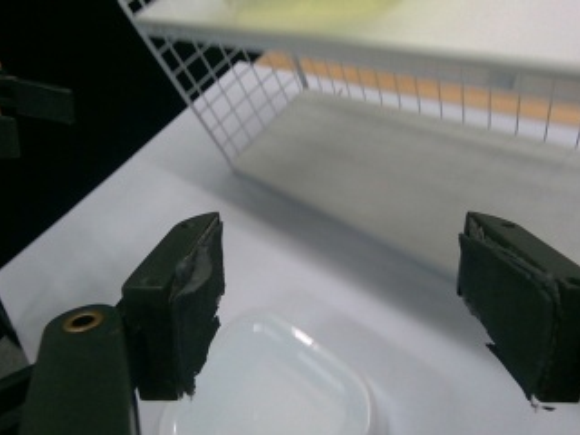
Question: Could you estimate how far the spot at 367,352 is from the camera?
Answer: Around 11.9 in

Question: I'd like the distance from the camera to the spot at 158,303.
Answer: Around 2.8 in

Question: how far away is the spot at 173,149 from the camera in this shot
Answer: Around 23.1 in

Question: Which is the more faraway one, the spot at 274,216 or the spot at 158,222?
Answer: The spot at 158,222

